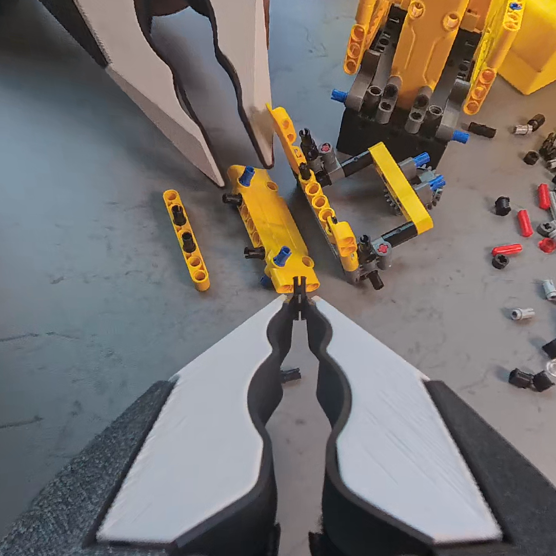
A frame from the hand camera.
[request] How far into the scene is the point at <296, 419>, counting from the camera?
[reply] approx. 0.166 m
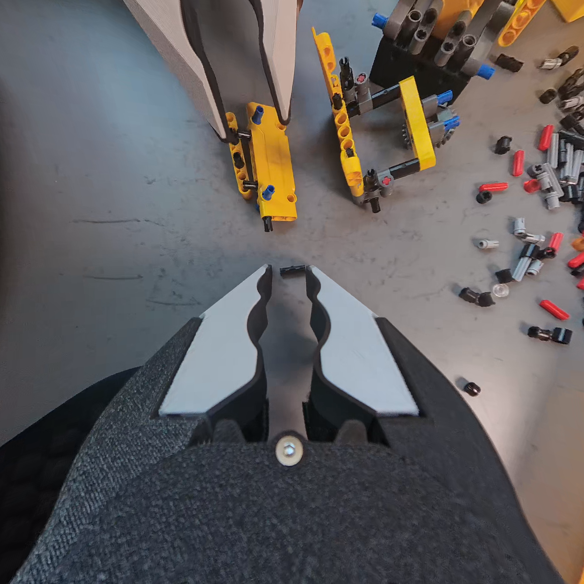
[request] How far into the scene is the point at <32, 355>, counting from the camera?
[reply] approx. 0.151 m
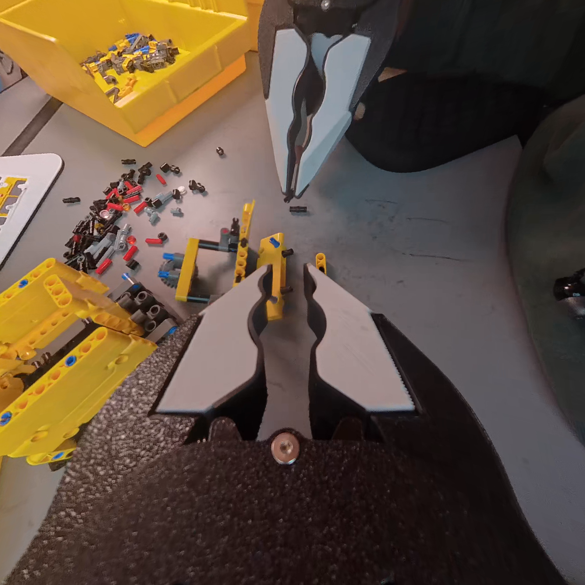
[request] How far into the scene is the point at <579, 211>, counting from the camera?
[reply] approx. 0.155 m
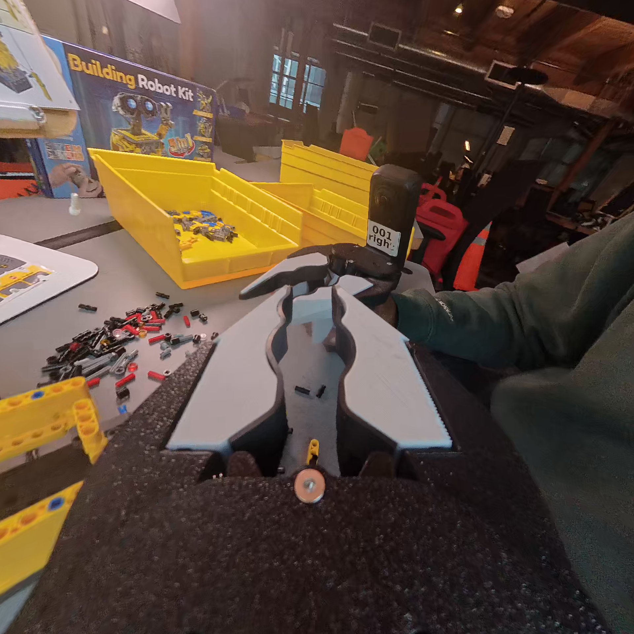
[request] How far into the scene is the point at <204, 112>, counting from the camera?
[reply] approx. 0.578 m
